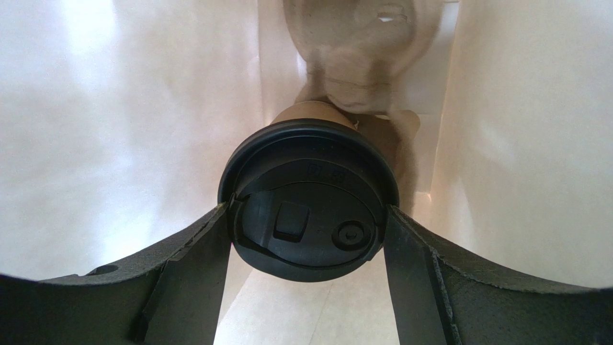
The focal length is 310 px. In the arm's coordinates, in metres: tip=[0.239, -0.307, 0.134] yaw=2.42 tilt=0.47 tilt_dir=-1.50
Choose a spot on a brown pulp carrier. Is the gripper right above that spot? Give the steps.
Brown pulp carrier: pixel (359, 50)
Spot straight below the gripper: (309, 215)
Gap right in the picture ~ -0.008 m (measured parallel to the ground, though from here the point appears right of the landing spot)
Gap up in the picture ~ 0.056 m
Picture right, in the arm's axes = (cos(yaw), sin(yaw)) = (cos(2.42), sin(2.42)) = (-0.751, 0.661)
Picture up, in the arm's axes = (-sin(yaw), cos(yaw)) = (-0.661, -0.751)
Move = gap right * picture right + gap up * picture up = -0.008 * (-0.751, 0.661) + 0.056 * (-0.661, -0.751) = (-0.031, -0.047) m
New position = tip + move = (0.239, -0.307) + (-0.031, -0.047) = (0.208, -0.354) m
Distance to move = sqrt((-0.031)**2 + (-0.047)**2) = 0.056 m
Lined up (within 0.02 m)? 0.056 >= 0.02, so no
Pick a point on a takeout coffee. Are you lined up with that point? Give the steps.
Takeout coffee: pixel (309, 198)
Spot straight below the gripper: (309, 215)
Gap right in the picture ~ 0.002 m
Gap up in the picture ~ 0.017 m
Picture right, in the arm's axes = (cos(yaw), sin(yaw)) = (cos(2.42), sin(2.42)) = (-0.751, 0.661)
Picture up, in the arm's axes = (-sin(yaw), cos(yaw)) = (-0.661, -0.751)
Move = gap right * picture right + gap up * picture up = 0.002 * (-0.751, 0.661) + 0.017 * (-0.661, -0.751) = (-0.013, -0.011) m
New position = tip + move = (0.239, -0.307) + (-0.013, -0.011) = (0.226, -0.318) m
Distance to move = sqrt((-0.013)**2 + (-0.011)**2) = 0.017 m
Lined up (within 0.02 m)? 0.017 < 0.02, so yes
